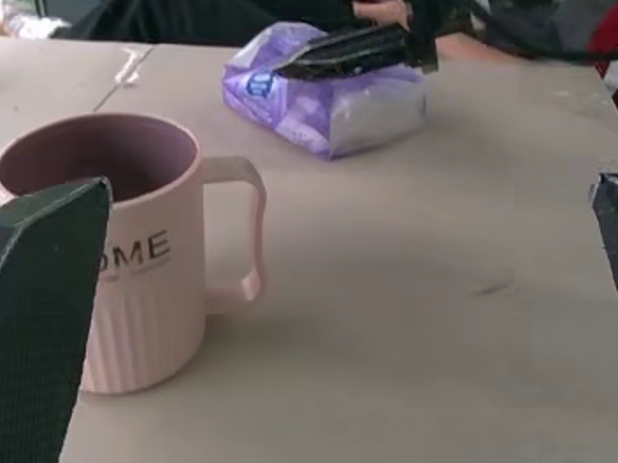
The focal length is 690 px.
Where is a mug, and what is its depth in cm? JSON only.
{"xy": [155, 300], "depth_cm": 28.0}
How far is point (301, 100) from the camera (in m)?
0.466
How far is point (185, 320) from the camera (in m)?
0.297
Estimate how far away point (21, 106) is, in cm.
53.7
